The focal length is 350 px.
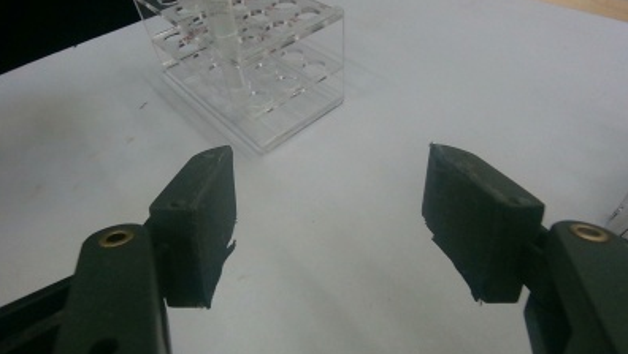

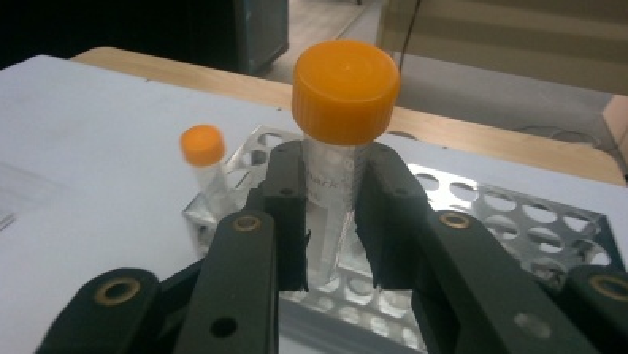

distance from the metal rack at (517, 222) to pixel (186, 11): 142.5cm
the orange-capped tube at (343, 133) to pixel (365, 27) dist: 287.0cm
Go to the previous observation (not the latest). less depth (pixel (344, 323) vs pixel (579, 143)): pixel (344, 323)
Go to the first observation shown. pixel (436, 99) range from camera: 26.2cm
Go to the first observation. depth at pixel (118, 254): 6.5cm
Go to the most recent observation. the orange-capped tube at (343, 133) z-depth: 6.2cm
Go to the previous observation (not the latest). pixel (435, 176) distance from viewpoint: 10.0cm
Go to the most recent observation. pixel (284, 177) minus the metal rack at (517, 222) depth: -12.6cm
